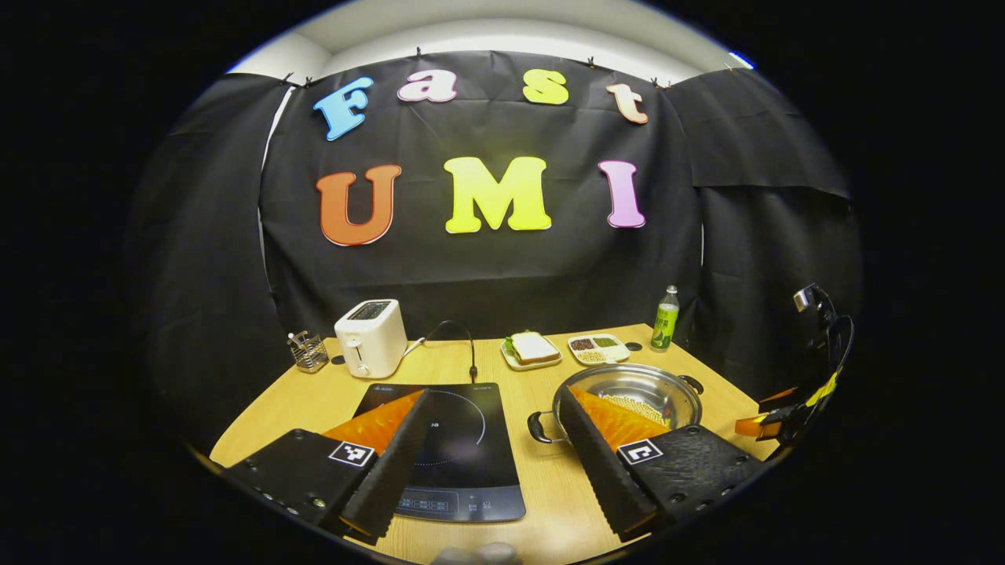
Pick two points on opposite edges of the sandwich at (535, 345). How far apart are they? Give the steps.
True size ≈ 10.7 cm
Edge pixels: (509, 350), (551, 343)
Apparent size = √((551 − 509)² + (350 − 343)²) = 43 px
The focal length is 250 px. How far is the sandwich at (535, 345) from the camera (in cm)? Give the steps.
Distance from the camera = focal length × true size / apparent size = 250 × 10.7 / 43 = 62.2 cm
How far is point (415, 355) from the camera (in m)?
0.629
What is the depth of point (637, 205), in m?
0.771
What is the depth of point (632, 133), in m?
0.710
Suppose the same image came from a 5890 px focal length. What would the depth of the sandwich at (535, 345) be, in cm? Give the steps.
Distance from the camera = focal length × true size / apparent size = 5890 × 10.7 / 43 = 1465.7 cm
